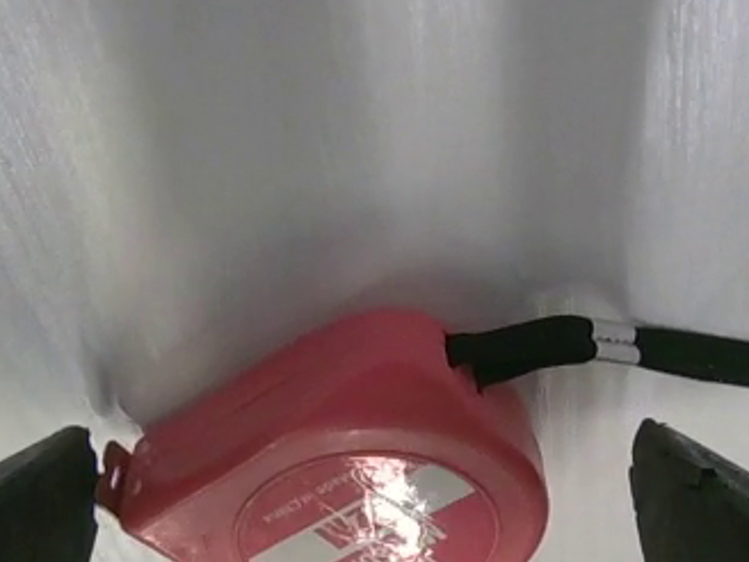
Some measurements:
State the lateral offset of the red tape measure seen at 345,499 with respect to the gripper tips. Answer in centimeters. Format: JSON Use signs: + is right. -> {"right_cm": -0.3}
